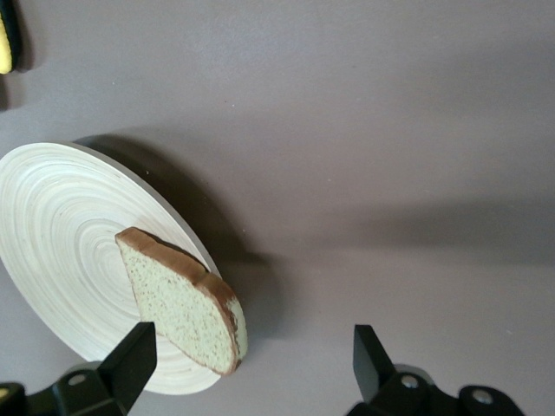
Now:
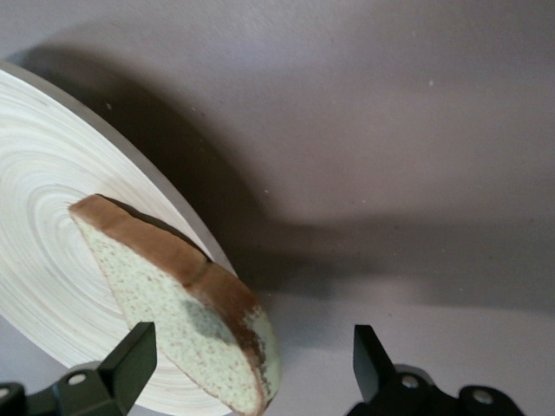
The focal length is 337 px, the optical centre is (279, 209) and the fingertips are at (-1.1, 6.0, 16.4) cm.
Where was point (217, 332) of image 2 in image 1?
[210, 312]
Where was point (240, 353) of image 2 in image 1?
[223, 324]
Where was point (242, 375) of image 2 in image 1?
[223, 341]
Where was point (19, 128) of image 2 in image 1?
[81, 182]
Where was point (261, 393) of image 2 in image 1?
[234, 352]
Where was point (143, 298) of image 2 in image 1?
[161, 296]
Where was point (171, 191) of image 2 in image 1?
[186, 227]
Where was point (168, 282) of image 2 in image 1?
[182, 282]
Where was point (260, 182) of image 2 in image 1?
[240, 225]
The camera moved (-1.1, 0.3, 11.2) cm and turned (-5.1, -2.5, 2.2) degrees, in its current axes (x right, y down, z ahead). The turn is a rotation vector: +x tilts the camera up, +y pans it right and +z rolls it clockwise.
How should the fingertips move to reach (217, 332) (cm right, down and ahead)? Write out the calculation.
Match in image 1: (210, 312)
Lens distortion: small
Without the rotation = (210, 312) rotated by (5.1, 2.5, -2.2) degrees = (230, 282)
Shift in y = 282 − 332 = -50 px
Pixels from centre = 282 − 209 = 73 px
Depth = (focal length × move down − pixels from centre × move ahead) / shift = (337 × 0.3 − 73 × 11.2) / (-50) = (101.1 − 817.6) / (-50) = -716.5 / (-50) = 14.3 cm
Right of the camera = (x − centre x) × depth / focal length = (217 − 279) × 14.3 / 337 = -2.6 cm
Down from the camera = (y − centre y) × depth / focal length = (332 − 209) × 14.3 / 337 = 5.2 cm
Offset = (right, down, depth) − fingertips = (-2.6, 5.2, 14.3) − (-1.1, 6.0, 16.4) = (-1.5, -0.8, -2.1) cm
Would the fingertips close on that exact spot? yes
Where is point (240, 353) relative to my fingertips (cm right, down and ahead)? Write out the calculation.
Match in image 1: (223, 324)
Lens distortion: small
Without the rotation = (223, 324) rotated by (5.1, 2.5, -2.2) degrees = (243, 293)
Shift in y = 293 − 353 = -60 px
Pixels from centre = 293 − 209 = 84 px
Depth = (focal length × move down − pixels from centre × move ahead) / shift = (337 × 0.3 − 84 × 11.2) / (-60) = (101.1 − 940.8) / (-60) = -839.7 / (-60) = 14.0 cm
Right of the camera = (x − centre x) × depth / focal length = (240 − 279) × 14.0 / 337 = -1.6 cm
Down from the camera = (y − centre y) × depth / focal length = (353 − 209) × 14.0 / 337 = 6.0 cm
Offset = (right, down, depth) − fingertips = (-1.6, 6.0, 14.0) − (-1.1, 6.0, 16.4) = (-0.5, 0.0, -2.4) cm
Would the fingertips close on that exact spot? yes
